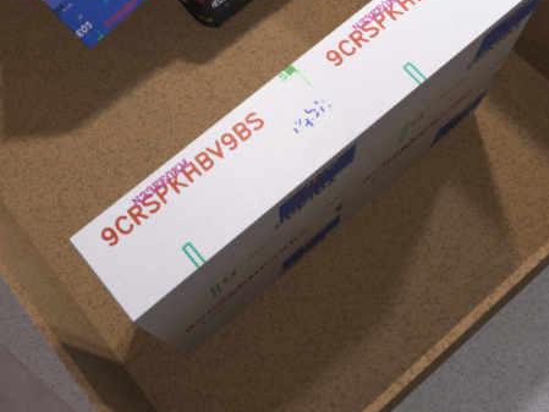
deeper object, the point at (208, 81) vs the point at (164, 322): The point at (208, 81)
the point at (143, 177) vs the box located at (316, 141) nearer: The box located at (316, 141)
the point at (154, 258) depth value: 39 centimeters
